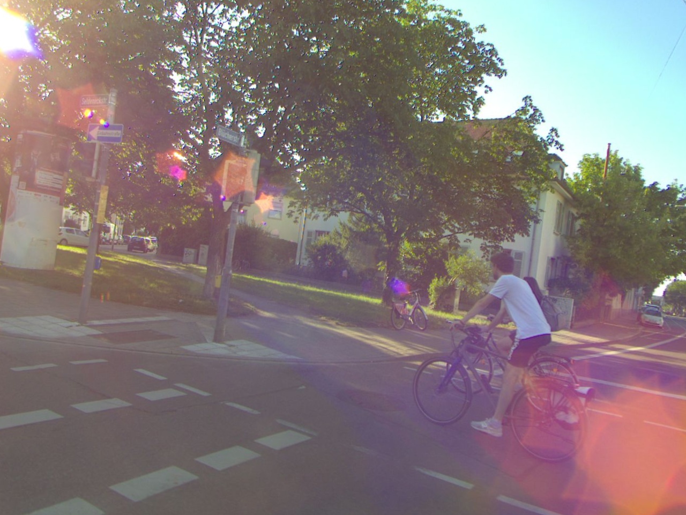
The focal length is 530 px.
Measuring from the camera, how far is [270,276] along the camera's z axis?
1405 inches

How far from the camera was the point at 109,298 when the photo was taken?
37.8 ft

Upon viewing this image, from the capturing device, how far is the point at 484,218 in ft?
60.3

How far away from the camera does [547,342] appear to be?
5.11 meters

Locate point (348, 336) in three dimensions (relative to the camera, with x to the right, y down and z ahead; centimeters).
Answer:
(9, 166, 1166)

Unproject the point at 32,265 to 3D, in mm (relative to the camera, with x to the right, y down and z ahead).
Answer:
(-8336, 219, 13646)

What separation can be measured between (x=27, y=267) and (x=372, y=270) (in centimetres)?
2318

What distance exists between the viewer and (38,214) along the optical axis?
537 inches

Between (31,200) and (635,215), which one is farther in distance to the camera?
(635,215)

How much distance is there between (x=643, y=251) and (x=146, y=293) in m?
28.4

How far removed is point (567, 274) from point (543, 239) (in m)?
8.28

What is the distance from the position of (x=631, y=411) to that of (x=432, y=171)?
7.00 meters

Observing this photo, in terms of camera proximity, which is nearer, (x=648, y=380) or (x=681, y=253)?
(x=648, y=380)

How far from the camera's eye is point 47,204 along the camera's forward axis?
13.8 metres

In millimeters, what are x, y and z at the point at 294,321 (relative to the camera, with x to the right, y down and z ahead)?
(-1208, 1495, 12873)

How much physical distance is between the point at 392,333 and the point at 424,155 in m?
4.50

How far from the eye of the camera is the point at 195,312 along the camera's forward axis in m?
11.4

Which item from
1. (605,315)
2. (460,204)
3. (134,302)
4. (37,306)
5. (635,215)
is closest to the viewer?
(37,306)

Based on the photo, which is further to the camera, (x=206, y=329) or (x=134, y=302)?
(x=134, y=302)

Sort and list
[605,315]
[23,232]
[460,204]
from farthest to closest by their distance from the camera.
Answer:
[605,315] → [460,204] → [23,232]

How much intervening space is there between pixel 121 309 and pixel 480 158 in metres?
11.5

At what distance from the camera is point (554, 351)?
5.11 metres

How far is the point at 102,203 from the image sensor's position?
1171 inches
